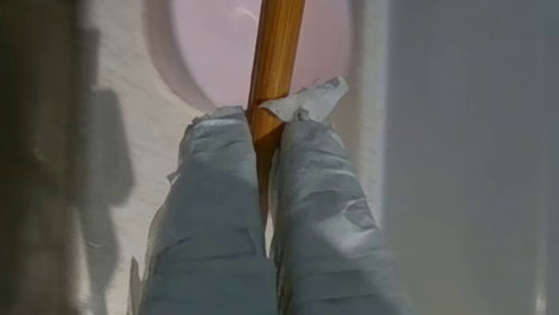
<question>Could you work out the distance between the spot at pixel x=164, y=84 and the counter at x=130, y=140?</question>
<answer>4.1 centimetres</answer>
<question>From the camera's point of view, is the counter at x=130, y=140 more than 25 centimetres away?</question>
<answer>Yes</answer>
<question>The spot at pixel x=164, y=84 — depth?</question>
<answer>38.3 centimetres</answer>
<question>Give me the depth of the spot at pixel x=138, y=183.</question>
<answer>36.2 centimetres</answer>
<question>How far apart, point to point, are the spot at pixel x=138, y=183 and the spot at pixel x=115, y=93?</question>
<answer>5.6 centimetres</answer>
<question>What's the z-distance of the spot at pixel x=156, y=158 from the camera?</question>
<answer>37.1 centimetres</answer>
